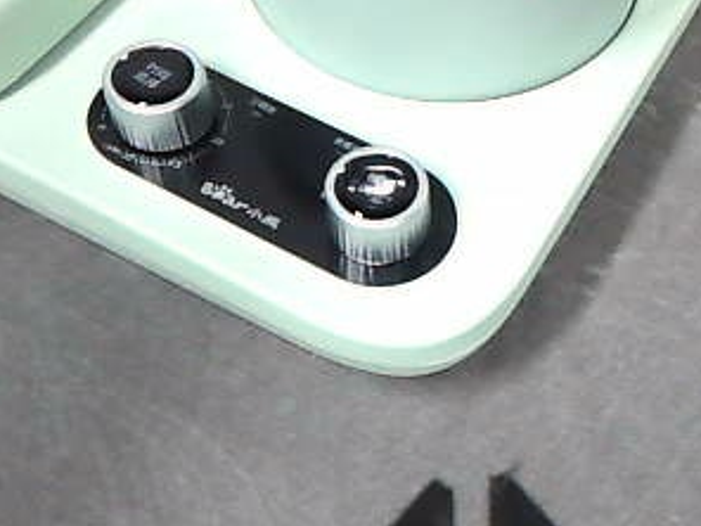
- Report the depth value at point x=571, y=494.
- Approx. 353 millimeters
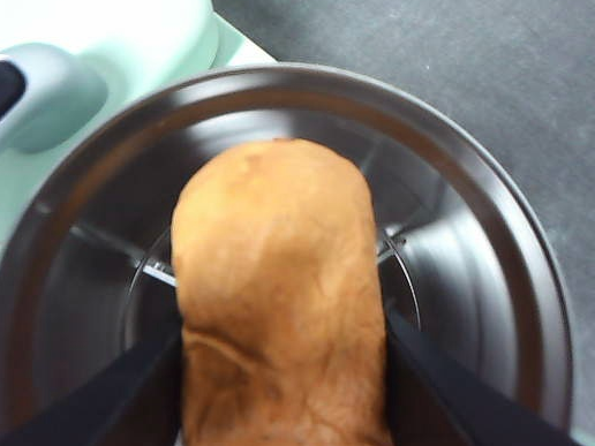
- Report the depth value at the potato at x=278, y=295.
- Approx. 89 millimeters
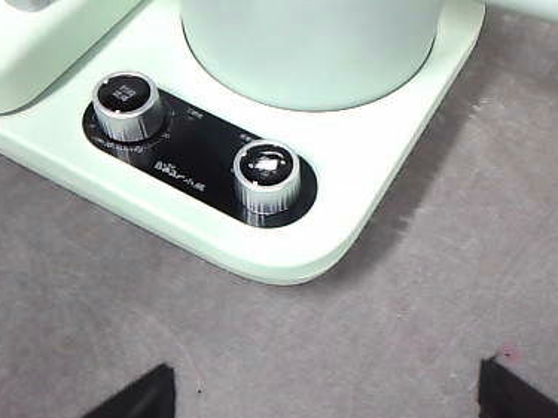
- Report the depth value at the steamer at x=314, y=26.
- Approx. 322 millimeters
